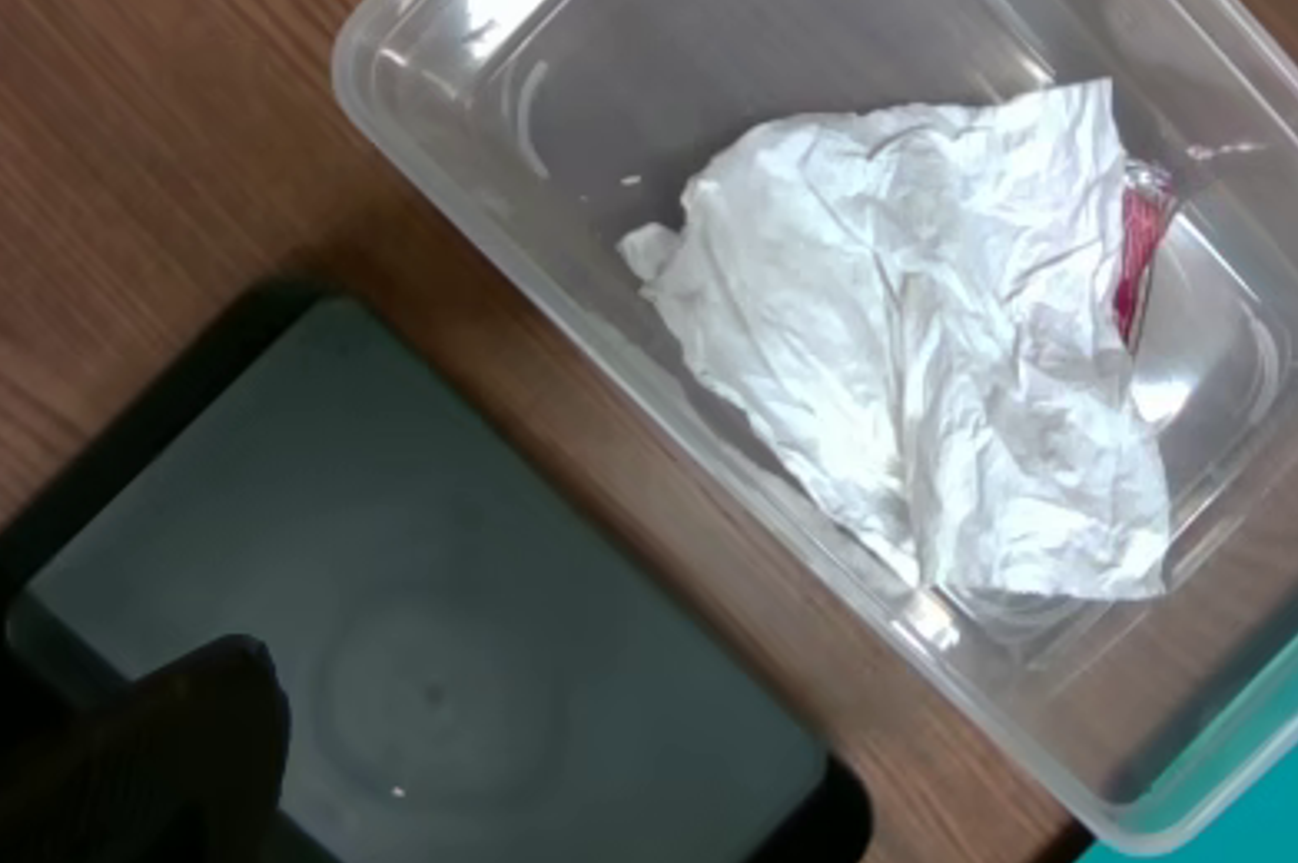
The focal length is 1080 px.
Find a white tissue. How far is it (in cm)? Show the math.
Position in the image: (884, 270)
Opposite edges: (862, 118), (921, 583)
Size in pixels = sqrt((921 - 862)^2 + (583 - 118)^2) = 469 px
Real size: about 14.4 cm
Depth = focal length * real size / size in pixels = 1080 * 14.4 / 469 = 33.2 cm
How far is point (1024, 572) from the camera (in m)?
0.32
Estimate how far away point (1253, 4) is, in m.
0.40
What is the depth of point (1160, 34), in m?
0.33
